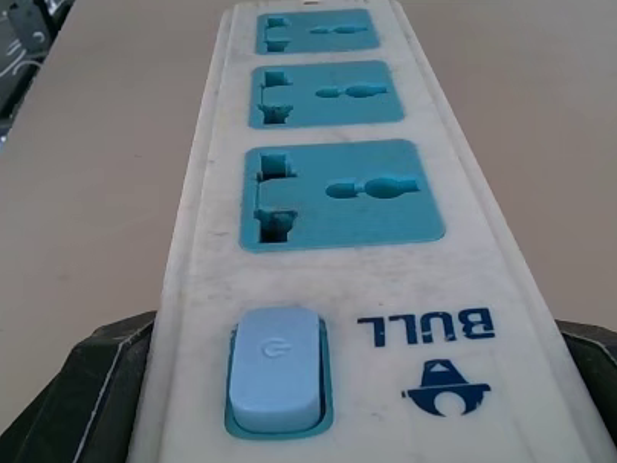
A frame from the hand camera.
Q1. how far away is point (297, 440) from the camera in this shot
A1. About 6.8 cm

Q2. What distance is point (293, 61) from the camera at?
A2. About 15.6 cm

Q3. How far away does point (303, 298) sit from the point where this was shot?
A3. About 8.6 cm

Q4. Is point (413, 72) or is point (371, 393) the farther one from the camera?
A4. Point (413, 72)

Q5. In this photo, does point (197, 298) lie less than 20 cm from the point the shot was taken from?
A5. Yep

